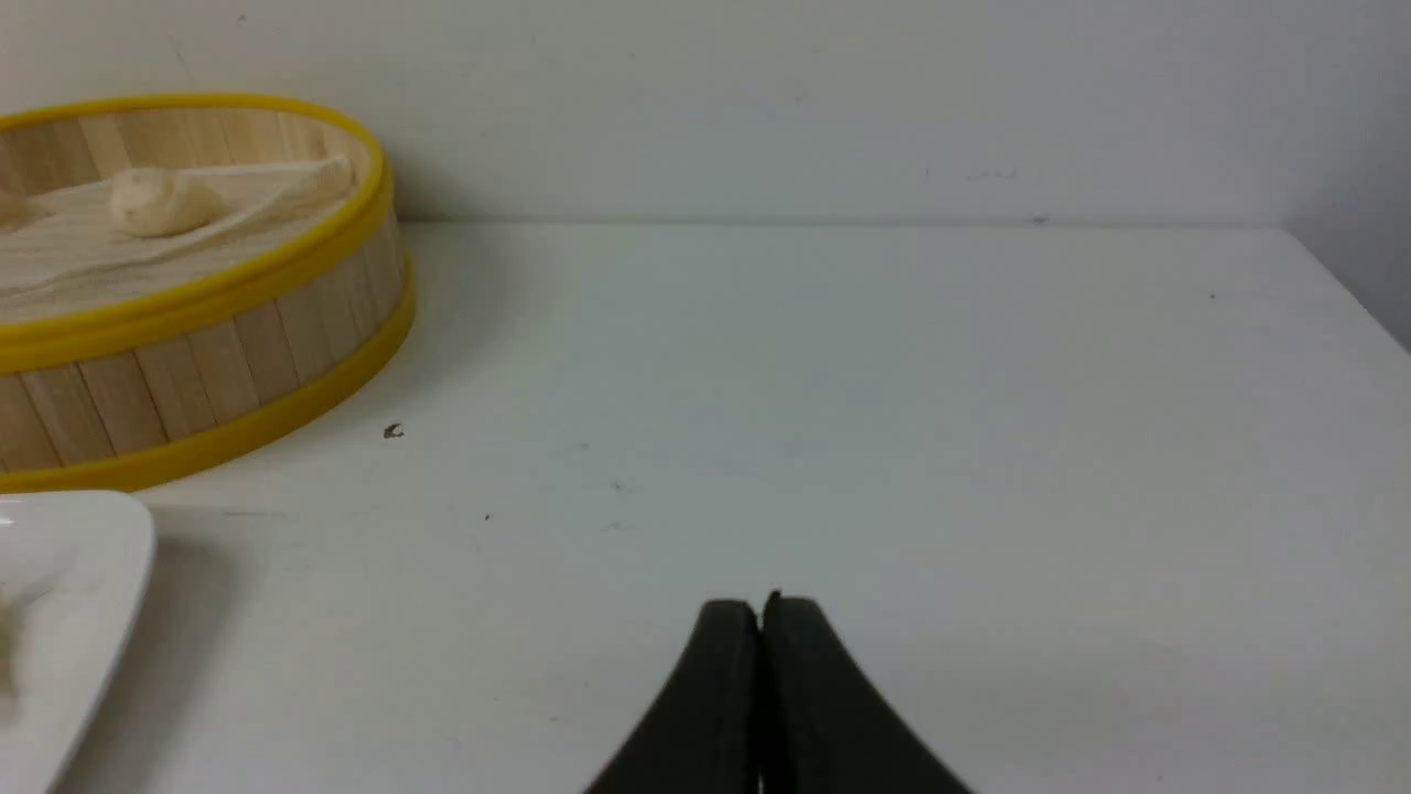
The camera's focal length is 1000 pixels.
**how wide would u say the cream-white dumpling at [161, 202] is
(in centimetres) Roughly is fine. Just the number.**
3

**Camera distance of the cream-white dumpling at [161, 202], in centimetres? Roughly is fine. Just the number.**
50

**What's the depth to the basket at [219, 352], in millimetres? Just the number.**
382

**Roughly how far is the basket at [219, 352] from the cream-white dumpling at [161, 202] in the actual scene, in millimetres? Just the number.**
169

